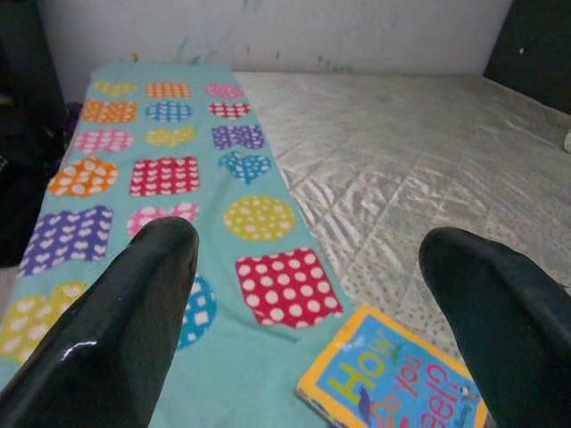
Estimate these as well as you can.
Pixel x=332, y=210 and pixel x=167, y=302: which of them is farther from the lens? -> pixel x=332, y=210
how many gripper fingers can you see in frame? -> There are two gripper fingers in view.
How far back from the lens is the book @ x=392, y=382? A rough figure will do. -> around 45 centimetres
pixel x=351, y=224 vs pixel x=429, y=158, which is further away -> pixel x=429, y=158
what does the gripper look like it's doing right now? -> reaching for the book
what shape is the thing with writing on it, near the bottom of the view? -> flat and rectangular
